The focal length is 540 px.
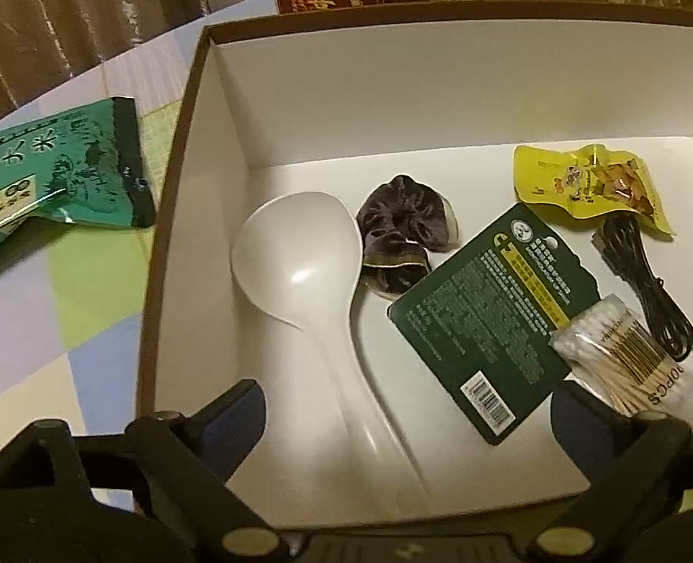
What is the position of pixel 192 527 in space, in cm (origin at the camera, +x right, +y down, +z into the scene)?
(-2.2, 3.4, 6.7)

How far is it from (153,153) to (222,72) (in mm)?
122

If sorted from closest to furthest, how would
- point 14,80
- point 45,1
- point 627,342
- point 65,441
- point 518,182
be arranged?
point 65,441, point 627,342, point 518,182, point 45,1, point 14,80

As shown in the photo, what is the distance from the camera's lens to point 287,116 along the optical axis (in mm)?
320

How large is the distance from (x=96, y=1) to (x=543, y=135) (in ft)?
3.96

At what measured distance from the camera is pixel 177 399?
0.18 meters

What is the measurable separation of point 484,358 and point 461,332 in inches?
0.70

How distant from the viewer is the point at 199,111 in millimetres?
251

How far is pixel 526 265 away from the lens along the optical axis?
27.2 centimetres

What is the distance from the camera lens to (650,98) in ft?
1.02

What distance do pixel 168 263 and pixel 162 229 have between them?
14 mm

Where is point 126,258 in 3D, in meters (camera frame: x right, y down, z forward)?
(-0.145, -0.014, 0.333)

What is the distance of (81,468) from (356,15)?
0.26 m

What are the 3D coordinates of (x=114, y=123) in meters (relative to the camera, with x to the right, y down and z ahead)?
(-0.185, -0.121, 0.383)

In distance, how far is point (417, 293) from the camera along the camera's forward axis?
25.6 cm

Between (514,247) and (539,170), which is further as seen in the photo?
(539,170)

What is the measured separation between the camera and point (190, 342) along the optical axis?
0.682 feet

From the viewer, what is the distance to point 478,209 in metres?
0.33

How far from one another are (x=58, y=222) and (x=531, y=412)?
0.34m

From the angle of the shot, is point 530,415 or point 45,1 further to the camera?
point 45,1

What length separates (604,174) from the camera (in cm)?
30.7

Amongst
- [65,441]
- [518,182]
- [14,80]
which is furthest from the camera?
[14,80]

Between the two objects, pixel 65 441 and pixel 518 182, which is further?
pixel 518 182
